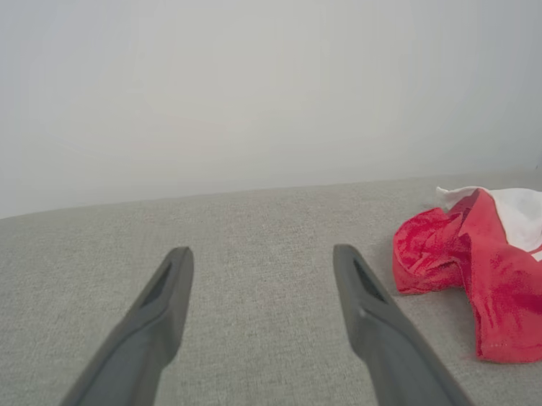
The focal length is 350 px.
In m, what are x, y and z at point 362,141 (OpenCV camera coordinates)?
(0.156, -0.106, 0.609)

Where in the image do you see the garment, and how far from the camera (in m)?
(528, 287), 0.224 m

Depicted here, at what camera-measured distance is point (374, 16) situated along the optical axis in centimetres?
50.3

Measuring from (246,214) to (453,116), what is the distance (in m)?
0.46

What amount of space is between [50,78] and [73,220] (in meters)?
0.22

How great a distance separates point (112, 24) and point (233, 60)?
0.528 feet

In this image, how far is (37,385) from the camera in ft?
0.69

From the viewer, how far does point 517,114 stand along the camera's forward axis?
64.2cm

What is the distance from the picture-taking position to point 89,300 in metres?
0.27

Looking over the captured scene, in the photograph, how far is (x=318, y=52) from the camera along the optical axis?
0.52 meters

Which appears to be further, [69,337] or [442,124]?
[442,124]

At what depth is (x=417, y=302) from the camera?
0.818 ft

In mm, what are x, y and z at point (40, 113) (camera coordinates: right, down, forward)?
(-322, -125, 484)

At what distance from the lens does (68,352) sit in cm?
22.9

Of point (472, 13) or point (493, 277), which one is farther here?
point (472, 13)

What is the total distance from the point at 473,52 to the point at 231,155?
425 millimetres

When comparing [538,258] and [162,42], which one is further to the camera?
[162,42]

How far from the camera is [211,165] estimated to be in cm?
57.5
